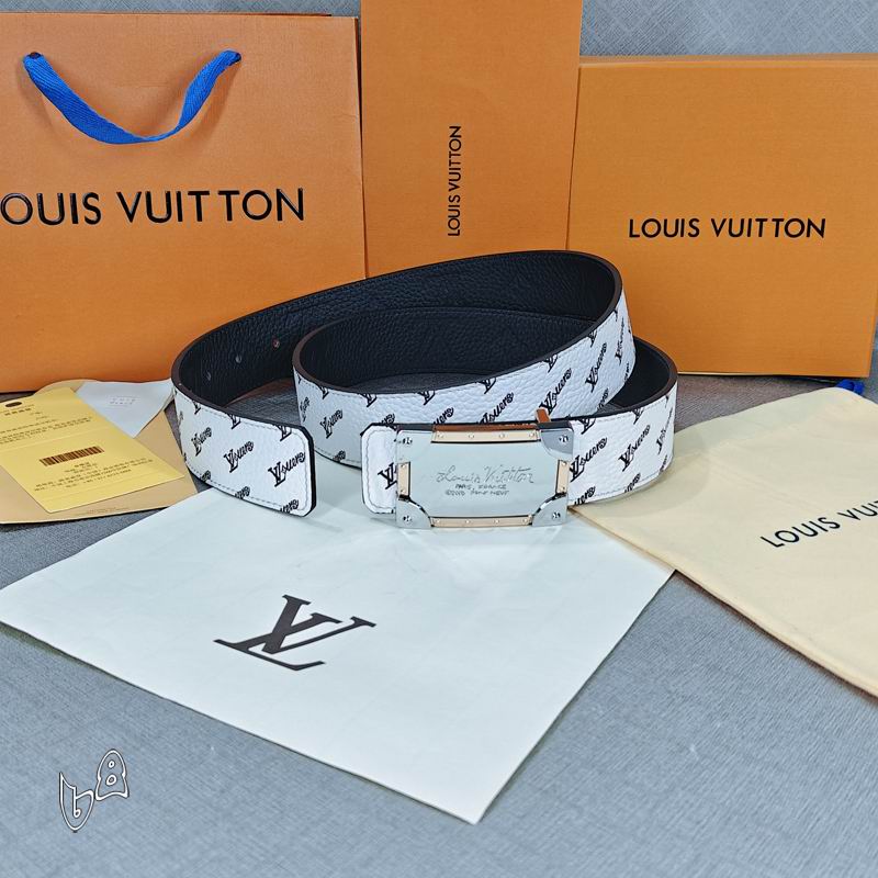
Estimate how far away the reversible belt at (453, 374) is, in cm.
53.9
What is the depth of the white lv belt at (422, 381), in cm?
53.9
